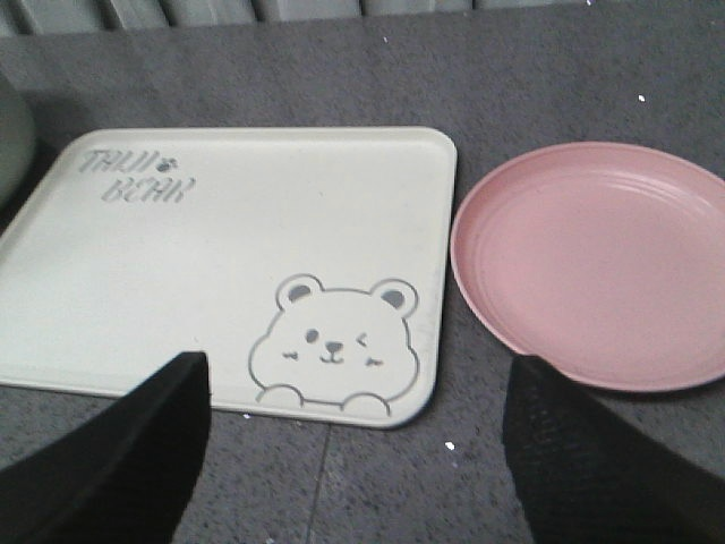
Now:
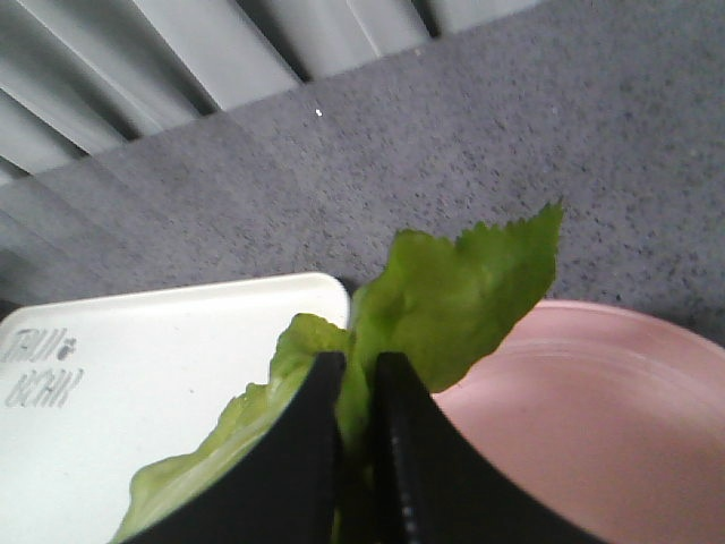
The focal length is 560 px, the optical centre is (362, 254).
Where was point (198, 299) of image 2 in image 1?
[308, 140]
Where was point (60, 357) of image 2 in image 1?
[161, 170]
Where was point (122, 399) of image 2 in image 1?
[248, 197]
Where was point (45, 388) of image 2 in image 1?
[152, 190]
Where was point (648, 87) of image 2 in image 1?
[630, 63]
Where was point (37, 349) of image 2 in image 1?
[127, 164]
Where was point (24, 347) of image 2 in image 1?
[107, 162]
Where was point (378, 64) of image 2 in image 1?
[434, 16]
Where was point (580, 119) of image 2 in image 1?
[591, 72]
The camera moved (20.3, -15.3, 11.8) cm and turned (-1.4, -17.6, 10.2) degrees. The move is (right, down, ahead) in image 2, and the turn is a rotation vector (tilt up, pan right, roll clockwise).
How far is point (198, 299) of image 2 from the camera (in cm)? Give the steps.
In image 1: (308, 140)
Lens distortion: small
Corrected for the turn = (308, 140) rotated by (1.4, 17.6, -10.2) degrees = (460, 120)
Parallax in x = 460 - 198 = 262 px
Pixels from centre = 460 - 362 = 98 px
Depth = (focal length * move right - pixels from centre * move ahead) / parallax = (560 * 20.3 - 98 * 11.8) / 262 = (11368 - 1156.4) / 262 = 10211.6 / 262 = 39.0 cm
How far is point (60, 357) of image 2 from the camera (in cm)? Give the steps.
In image 1: (161, 170)
Lens distortion: small
Corrected for the turn = (161, 170) rotated by (1.4, 17.6, -10.2) degrees = (328, 182)
Parallax in x = 328 - 60 = 268 px
Pixels from centre = 328 - 362 = -34 px
Depth = (focal length * move right - pixels from centre * move ahead) / parallax = (560 * 20.3 - (-34) * 11.8) / 268 = (11368 - (-401.2)) / 268 = 11769.2 / 268 = 43.9 cm
